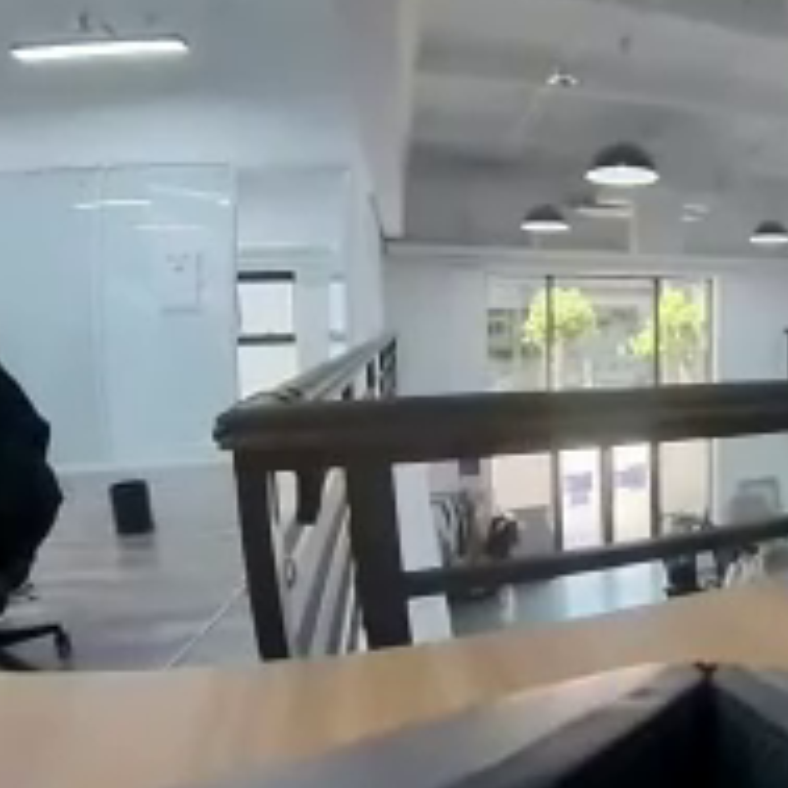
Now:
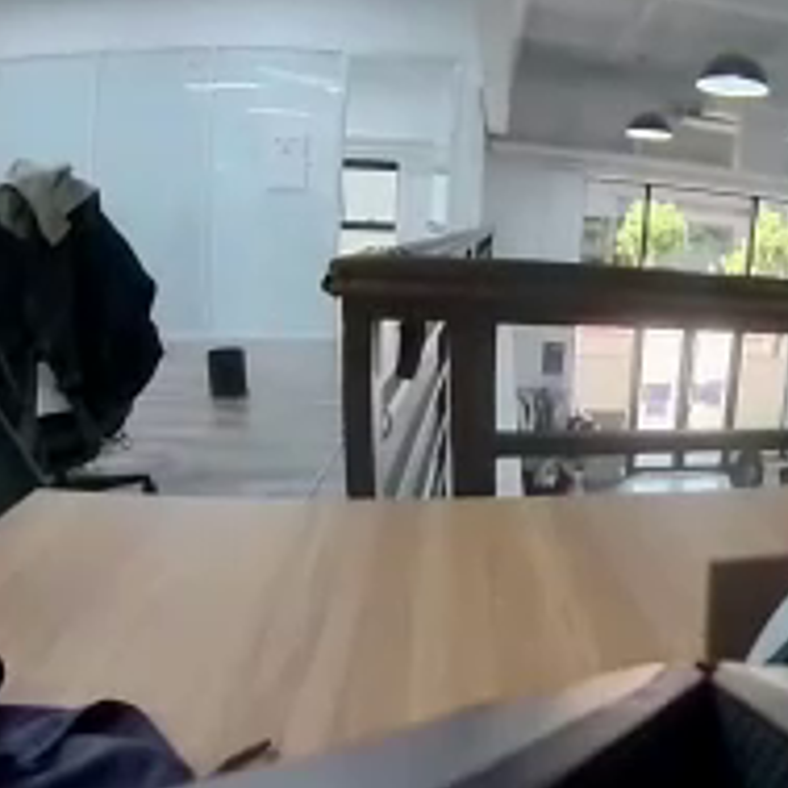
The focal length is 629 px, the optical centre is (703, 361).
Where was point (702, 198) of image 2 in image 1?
[604, 282]
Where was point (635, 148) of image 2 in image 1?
[533, 240]
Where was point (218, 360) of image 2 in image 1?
[122, 495]
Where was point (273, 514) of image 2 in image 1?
[186, 683]
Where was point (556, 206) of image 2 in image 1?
[458, 303]
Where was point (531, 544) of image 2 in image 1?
[448, 691]
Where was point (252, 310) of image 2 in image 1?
[153, 437]
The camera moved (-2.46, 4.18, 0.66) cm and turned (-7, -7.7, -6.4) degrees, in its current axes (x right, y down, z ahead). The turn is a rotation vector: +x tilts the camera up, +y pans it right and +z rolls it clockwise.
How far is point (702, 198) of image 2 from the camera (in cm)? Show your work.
Match in image 1: (604, 282)
Lens distortion: small
Without the rotation = (604, 282) rotated by (7, 7.7, 6.4) degrees = (702, 198)
Disparity in x = 702 - 702 = 0 px, too small to triangulate
Depth: about 563.3 cm
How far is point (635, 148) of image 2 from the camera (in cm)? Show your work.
Match in image 1: (533, 240)
Lens distortion: small
Without the rotation = (533, 240) rotated by (7, 7.7, 6.4) degrees = (636, 148)
Disparity in x = 636 - 635 = 1 px, too small to triangulate
Depth: about 576.6 cm
